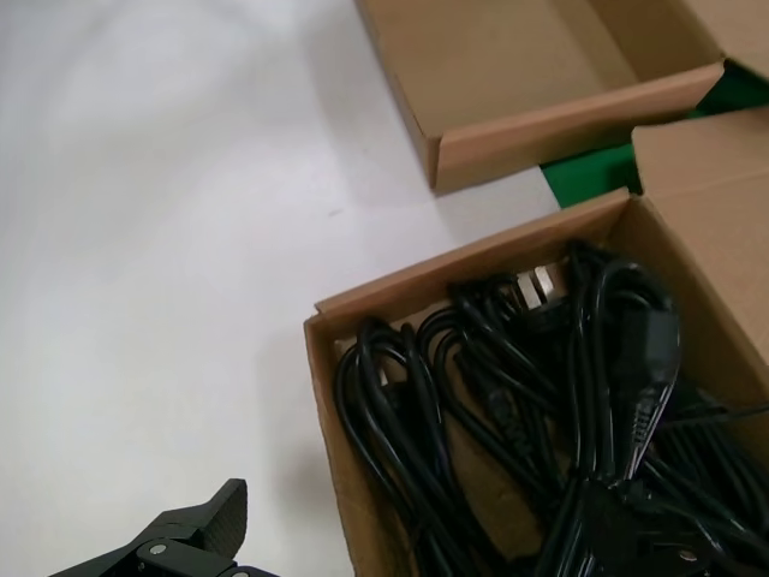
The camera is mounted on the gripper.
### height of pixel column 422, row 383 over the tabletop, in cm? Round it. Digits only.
4

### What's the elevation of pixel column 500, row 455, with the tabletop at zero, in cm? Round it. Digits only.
2

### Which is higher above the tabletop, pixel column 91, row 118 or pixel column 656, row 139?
pixel column 656, row 139

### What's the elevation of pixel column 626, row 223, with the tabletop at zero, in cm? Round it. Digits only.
4

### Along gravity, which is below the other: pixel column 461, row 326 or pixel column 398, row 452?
pixel column 461, row 326

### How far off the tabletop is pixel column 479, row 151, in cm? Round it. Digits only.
4

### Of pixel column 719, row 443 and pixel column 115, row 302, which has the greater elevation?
pixel column 719, row 443

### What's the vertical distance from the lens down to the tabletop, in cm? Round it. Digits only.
28

